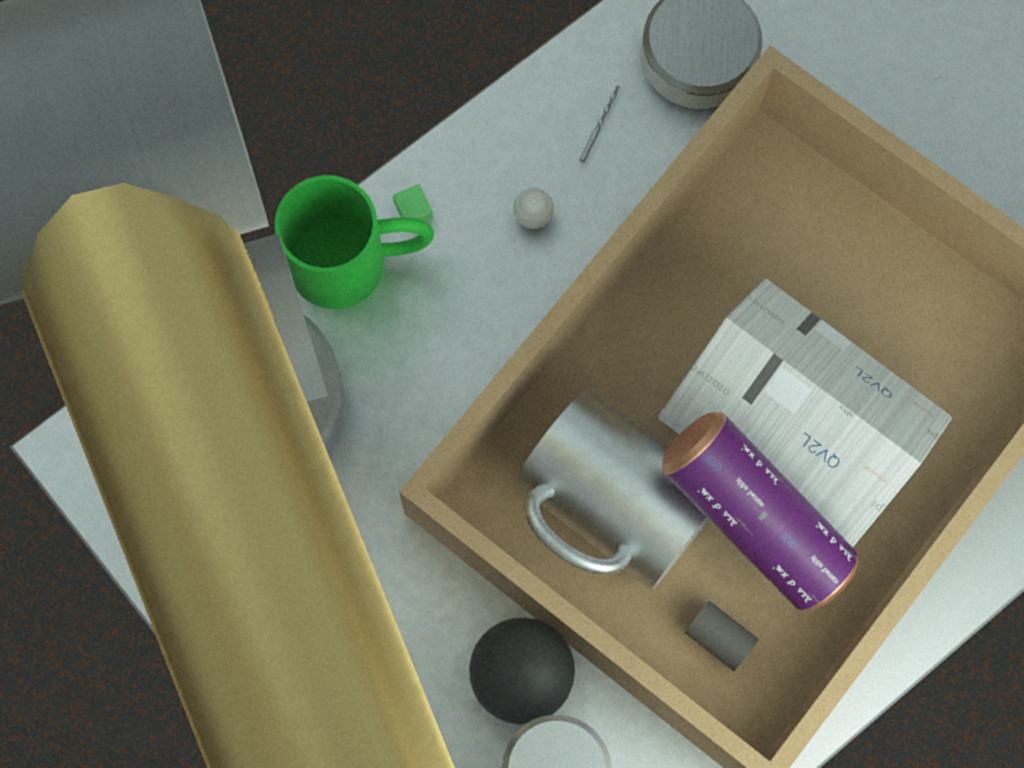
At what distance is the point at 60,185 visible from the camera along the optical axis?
0.657 meters

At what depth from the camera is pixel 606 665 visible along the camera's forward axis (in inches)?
48.49

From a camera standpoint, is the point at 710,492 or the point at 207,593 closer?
the point at 207,593

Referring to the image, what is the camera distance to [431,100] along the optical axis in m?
2.156

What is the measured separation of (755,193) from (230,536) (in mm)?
779

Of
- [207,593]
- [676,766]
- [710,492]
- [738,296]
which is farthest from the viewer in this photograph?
[738,296]

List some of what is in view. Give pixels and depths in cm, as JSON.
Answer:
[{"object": "can", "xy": [699, 49], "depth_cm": 134.9}, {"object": "ball", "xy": [521, 670], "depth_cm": 120.1}]

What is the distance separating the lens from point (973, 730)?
198.0 centimetres

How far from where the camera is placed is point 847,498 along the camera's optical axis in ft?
4.005

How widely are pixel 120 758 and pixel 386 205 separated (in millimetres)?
857

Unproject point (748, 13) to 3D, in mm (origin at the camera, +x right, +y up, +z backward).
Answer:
(168, 264, -1356)

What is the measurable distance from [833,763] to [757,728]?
0.751m

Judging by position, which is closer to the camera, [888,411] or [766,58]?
[888,411]

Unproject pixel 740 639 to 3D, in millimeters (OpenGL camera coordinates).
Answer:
(149, -167, -1246)

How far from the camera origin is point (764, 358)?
1208 mm

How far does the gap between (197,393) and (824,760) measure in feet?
2.370

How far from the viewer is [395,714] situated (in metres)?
0.656

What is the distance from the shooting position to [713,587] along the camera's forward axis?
50.48 inches
